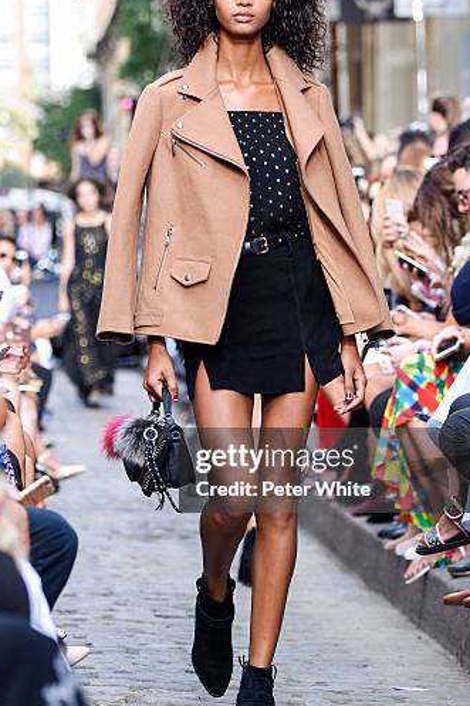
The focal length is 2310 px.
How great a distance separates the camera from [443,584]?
26.4 feet

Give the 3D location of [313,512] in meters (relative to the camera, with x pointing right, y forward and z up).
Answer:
(0.39, 11.57, -0.80)

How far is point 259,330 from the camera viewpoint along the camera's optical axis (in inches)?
244

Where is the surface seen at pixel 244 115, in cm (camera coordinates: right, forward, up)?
(3, 629, 65)

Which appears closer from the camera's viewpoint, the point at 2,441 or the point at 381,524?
the point at 2,441

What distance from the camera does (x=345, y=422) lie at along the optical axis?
1046cm

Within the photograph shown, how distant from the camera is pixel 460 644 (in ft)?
25.3

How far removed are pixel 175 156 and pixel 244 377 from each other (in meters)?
0.64

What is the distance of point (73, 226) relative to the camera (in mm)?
18590

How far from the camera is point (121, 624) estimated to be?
8233mm

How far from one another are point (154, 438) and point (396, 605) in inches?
117

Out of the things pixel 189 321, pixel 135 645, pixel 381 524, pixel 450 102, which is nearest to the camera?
pixel 189 321

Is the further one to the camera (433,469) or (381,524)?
(381,524)

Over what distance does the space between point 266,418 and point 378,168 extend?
782 centimetres

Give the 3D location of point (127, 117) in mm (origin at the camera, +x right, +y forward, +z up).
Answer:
(-1790, 38309, 3909)

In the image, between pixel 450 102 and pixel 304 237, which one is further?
pixel 450 102

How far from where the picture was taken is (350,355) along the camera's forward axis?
6.33 meters

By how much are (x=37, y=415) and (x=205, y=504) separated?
196 inches

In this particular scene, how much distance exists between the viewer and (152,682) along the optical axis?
6.99 meters

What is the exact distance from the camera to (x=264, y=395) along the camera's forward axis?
20.4ft

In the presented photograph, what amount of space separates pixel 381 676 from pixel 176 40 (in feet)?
7.17

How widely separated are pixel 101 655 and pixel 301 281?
184 cm

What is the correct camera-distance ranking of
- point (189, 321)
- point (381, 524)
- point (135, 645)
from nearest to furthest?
point (189, 321) → point (135, 645) → point (381, 524)
